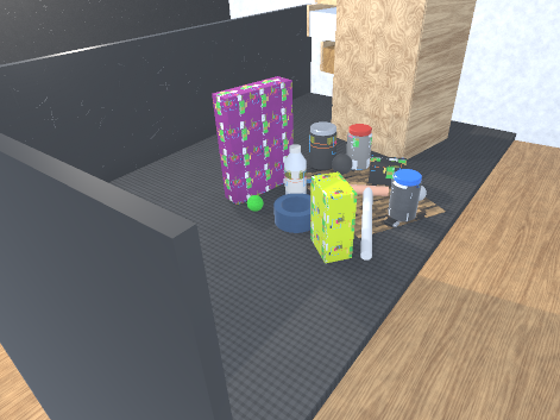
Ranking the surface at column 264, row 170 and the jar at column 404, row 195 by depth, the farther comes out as the surface at column 264, row 170.
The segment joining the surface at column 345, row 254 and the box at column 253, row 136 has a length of thirty-nine centimetres.
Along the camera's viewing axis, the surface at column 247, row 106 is one hundred two centimetres out.
